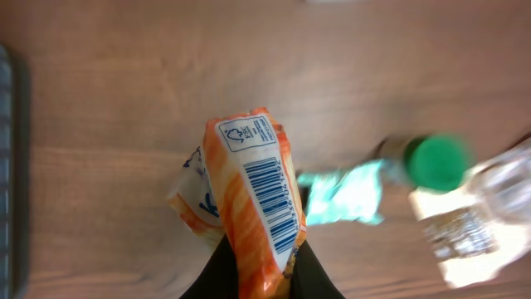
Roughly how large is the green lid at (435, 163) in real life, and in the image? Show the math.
Actual span ≈ 7.2 cm
Edges: (405, 163), (470, 163)
Apparent span = 470 − 405 = 65 px
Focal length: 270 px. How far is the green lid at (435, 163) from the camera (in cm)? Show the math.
Depth = focal length × actual span / apparent span = 270 × 7.2 / 65 = 29.9 cm
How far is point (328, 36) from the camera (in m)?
0.363
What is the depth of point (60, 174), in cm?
34.4
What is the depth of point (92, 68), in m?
0.344
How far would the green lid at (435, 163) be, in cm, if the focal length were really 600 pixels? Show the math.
Depth = focal length × actual span / apparent span = 600 × 7.2 / 65 = 66.5 cm
